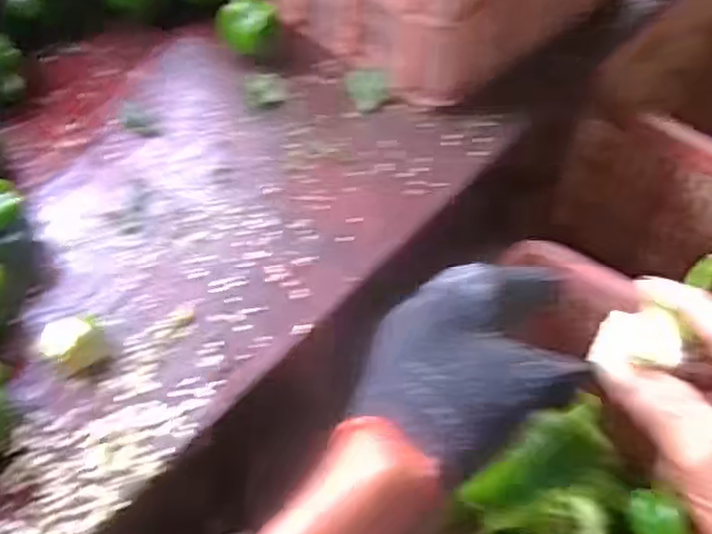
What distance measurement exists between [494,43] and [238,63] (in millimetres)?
263

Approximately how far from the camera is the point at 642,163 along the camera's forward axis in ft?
2.763

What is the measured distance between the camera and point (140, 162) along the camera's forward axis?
0.686 m

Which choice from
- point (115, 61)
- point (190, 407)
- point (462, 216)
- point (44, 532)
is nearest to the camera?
point (44, 532)

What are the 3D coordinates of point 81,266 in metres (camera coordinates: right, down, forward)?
(-0.240, -0.001, 0.609)

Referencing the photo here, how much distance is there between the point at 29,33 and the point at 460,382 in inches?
26.24

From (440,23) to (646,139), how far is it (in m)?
0.317

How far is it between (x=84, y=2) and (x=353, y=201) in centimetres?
38.5

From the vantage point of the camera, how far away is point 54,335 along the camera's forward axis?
0.529 metres

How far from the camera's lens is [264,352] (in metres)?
0.568

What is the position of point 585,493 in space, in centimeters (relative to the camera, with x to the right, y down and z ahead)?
(20.8, 20.8, 68.2)

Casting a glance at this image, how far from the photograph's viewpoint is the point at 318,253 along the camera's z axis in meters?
0.619

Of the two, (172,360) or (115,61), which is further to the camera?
(115,61)

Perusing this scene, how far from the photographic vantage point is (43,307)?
0.585m

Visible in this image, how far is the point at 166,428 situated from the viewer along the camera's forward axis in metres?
0.531

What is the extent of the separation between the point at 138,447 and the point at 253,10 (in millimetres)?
444

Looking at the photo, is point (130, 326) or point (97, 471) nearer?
point (97, 471)

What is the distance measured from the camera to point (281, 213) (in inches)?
25.33

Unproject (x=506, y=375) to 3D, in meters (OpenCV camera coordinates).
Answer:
(0.063, 0.046, 0.315)

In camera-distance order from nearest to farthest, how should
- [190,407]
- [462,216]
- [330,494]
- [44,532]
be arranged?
1. [330,494]
2. [44,532]
3. [190,407]
4. [462,216]

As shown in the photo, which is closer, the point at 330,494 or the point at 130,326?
the point at 330,494

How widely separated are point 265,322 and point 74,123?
1.040 ft

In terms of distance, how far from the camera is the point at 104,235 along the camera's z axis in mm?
625
